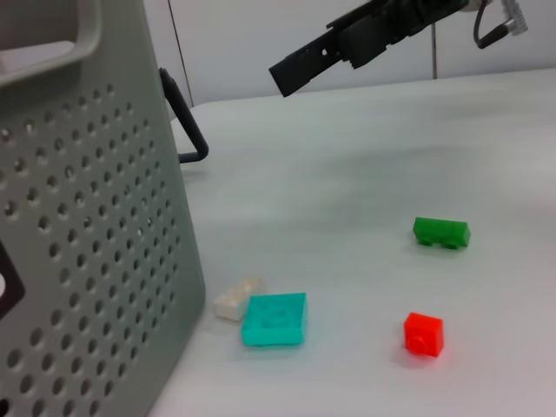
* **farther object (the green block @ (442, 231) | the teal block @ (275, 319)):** The green block
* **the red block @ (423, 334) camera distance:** 24.8 cm
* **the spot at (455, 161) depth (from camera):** 46.4 cm
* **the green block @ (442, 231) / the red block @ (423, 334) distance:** 10.1 cm
